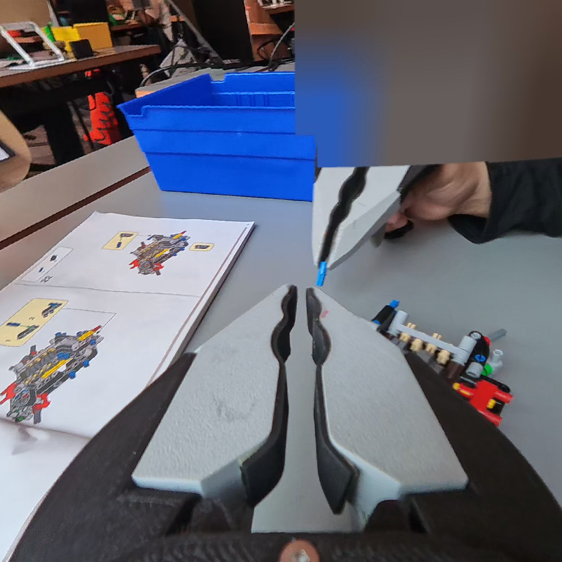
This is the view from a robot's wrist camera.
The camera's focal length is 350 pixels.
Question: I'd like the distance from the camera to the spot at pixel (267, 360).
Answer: About 0.092 meters.

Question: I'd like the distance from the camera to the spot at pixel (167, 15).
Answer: About 4.404 meters.

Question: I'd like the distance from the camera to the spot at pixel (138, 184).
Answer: About 0.528 meters.

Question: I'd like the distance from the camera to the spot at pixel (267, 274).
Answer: About 0.316 meters.

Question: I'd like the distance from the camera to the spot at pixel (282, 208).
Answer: About 0.422 meters.

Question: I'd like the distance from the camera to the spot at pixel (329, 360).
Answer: About 0.091 meters.

